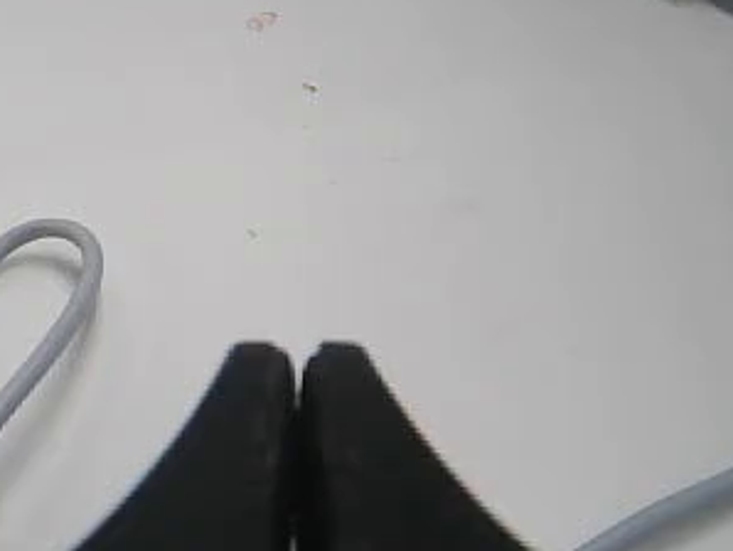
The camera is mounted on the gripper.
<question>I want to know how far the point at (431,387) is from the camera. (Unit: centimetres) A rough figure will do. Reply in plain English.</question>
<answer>The depth of the point at (431,387) is 37 cm.</answer>
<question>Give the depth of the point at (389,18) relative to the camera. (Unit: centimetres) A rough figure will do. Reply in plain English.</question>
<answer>The point at (389,18) has a depth from the camera of 55 cm.</answer>
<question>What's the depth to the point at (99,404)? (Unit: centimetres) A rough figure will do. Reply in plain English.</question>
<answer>The point at (99,404) lies at roughly 37 cm from the camera.</answer>
